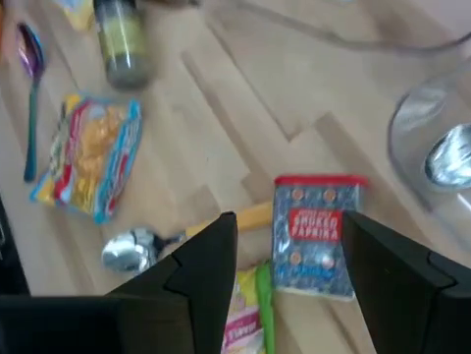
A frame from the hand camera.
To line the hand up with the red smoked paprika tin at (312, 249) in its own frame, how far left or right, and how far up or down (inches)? 0.8 in to the right, 2.6 in down
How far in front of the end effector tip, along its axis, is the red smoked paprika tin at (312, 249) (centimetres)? about 8.9 cm
